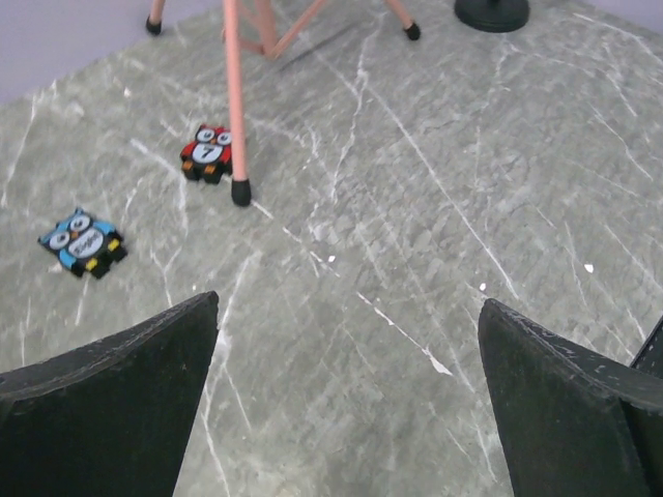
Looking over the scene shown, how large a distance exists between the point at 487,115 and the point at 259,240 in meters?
0.310

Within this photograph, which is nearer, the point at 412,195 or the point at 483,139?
the point at 412,195

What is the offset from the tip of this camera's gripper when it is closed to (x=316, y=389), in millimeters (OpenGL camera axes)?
(-17, -95, -211)

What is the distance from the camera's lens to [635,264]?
0.404 m

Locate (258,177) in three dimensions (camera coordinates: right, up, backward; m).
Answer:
(-0.077, 0.076, -0.489)

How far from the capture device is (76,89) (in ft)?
1.918

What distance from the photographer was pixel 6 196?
19.40 inches

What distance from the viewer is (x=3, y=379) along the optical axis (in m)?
0.082

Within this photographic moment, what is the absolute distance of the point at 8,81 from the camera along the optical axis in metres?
0.568

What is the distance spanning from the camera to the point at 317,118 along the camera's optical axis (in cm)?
53.5

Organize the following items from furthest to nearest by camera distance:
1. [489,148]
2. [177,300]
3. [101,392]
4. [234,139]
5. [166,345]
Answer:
[489,148]
[234,139]
[177,300]
[166,345]
[101,392]

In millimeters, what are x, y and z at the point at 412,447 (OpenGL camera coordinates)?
(62, -150, -332)

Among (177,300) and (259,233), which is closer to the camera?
(177,300)

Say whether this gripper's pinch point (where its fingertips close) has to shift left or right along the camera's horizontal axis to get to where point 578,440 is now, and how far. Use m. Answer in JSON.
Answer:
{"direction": "right", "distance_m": 0.038}

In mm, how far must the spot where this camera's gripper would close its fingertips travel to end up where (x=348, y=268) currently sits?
272

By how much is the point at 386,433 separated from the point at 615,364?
28.1 cm

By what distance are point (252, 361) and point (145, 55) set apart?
18.36 inches

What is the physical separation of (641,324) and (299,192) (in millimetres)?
347

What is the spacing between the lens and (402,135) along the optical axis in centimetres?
51.4

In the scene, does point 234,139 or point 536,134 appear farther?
point 536,134

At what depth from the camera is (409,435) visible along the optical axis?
0.337 m

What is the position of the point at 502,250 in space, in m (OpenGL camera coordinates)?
(0.166, -0.001, -0.421)

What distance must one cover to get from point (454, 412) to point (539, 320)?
115 mm

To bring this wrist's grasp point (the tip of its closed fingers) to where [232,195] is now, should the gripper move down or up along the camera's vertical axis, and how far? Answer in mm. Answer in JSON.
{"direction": "up", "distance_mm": 72}

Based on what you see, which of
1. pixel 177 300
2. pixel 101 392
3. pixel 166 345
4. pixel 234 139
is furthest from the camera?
pixel 234 139

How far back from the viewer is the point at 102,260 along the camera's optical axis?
424 mm

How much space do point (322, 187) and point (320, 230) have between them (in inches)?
2.14
